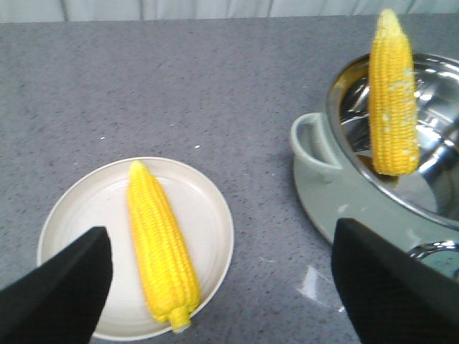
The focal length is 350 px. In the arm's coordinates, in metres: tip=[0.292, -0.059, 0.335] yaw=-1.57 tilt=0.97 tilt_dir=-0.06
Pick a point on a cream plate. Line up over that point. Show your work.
Cream plate: at (216, 215)
Spot straight below the gripper: (192, 342)
Error right in the picture ≈ 0.021 m
Error up in the picture ≈ 0.125 m
Picture right, in the arm's axes = (cos(yaw), sin(yaw)) = (cos(-1.57), sin(-1.57)) = (0.001, -1.000)
Picture up, in the arm's axes = (-sin(yaw), cos(yaw)) = (1.000, 0.001)
Move = error right × picture right + error up × picture up = 0.021 × (0.001, -1.000) + 0.125 × (1.000, 0.001) = (0.125, -0.021) m
Target = tip + move = (0.292, -0.059) + (0.125, -0.021) = (0.417, -0.080) m
Length of the move = √(0.125² + (-0.021)²) = 0.127 m
Lined up already (within 0.02 m)? 0.127 ≥ 0.02, so no
